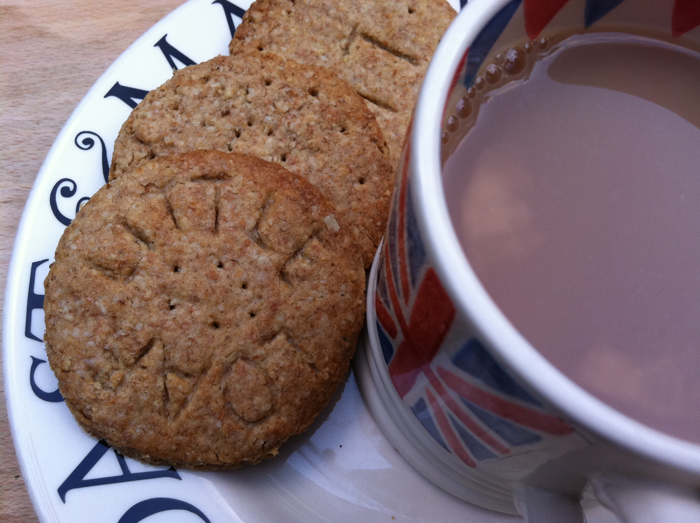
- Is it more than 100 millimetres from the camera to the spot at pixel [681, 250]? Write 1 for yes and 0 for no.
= 1
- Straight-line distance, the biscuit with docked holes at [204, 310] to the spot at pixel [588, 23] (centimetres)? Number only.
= 9.3
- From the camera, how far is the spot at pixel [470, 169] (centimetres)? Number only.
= 15.9
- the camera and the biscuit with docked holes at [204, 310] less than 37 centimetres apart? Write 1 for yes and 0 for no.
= 1
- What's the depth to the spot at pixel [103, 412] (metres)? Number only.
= 0.176
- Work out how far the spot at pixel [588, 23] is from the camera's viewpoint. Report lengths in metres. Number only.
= 0.168
